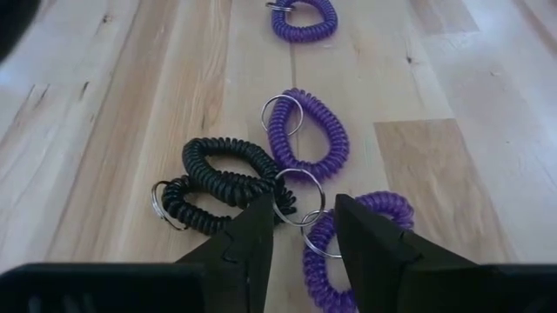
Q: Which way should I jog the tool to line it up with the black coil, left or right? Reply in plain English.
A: The black coil is positioned to the gripper's left.
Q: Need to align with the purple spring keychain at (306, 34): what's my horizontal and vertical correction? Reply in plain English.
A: To center the purple spring keychain at (306, 34) on the tool axis, the gripper moves 7 mm right and 70 mm up.
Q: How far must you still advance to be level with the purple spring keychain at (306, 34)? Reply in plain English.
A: In the pointing direction, the distance still to close between the jaws and the purple spring keychain at (306, 34) is 111 mm.
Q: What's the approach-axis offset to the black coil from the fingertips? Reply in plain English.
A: The black coil lies ahead of the gripper tips, along the gripper axis, by 12 mm.
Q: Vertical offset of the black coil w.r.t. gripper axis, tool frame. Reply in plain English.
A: Seen from the wrist camera, the black coil sits off the gripper axis vertically, at 3 mm up.
